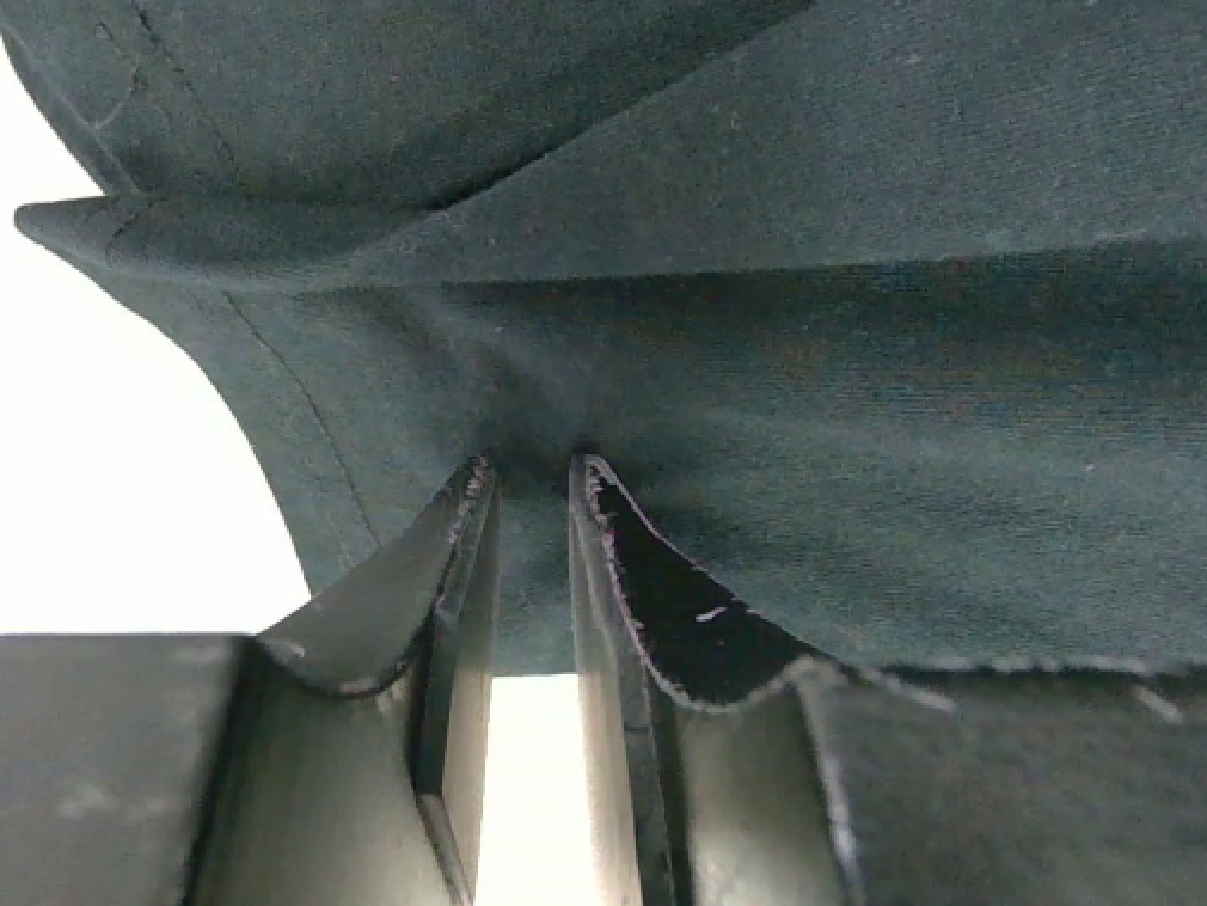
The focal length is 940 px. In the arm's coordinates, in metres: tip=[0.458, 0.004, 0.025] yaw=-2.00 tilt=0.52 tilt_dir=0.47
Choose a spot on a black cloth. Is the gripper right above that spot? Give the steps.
Black cloth: at (792, 149)
Spot straight below the gripper: (532, 480)
Error right in the picture ≈ 0.036 m
Error up in the picture ≈ 0.064 m
Picture right, in the arm's axes = (cos(yaw), sin(yaw)) = (cos(-2.00), sin(-2.00)) = (-0.416, -0.909)
Picture up, in the arm's axes = (-sin(yaw), cos(yaw)) = (0.909, -0.416)
Move = error right · picture right + error up · picture up = 0.036 · (-0.416, -0.909) + 0.064 · (0.909, -0.416) = (0.043, -0.059) m
Target = tip + move = (0.458, 0.004) + (0.043, -0.059) = (0.501, -0.055) m
Distance to move = √(0.043² + (-0.059)²) = 0.073 m
Lined up (within 0.02 m)? 0.073 ≥ 0.02, so no
